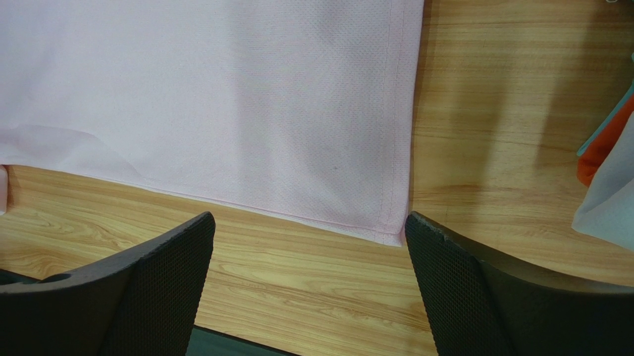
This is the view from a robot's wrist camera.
The range from the camera to pixel [17, 69] is 26 cm.
The range from the camera to pixel [594, 134] is 15 cm.
The range from the camera to pixel [117, 96] is 24 cm.
The range from the camera to pixel [400, 109] is 18 cm.
